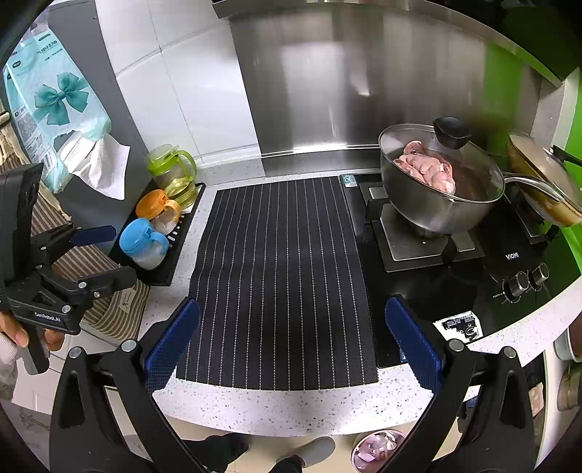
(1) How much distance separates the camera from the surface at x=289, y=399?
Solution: 24.4 cm.
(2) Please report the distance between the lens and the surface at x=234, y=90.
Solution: 38.5 cm.
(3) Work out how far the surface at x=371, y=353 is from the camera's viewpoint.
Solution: 26.8 cm.
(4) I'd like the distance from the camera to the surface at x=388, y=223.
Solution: 39.2 cm.
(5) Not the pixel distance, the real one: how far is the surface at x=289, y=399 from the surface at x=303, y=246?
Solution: 25.7 cm.
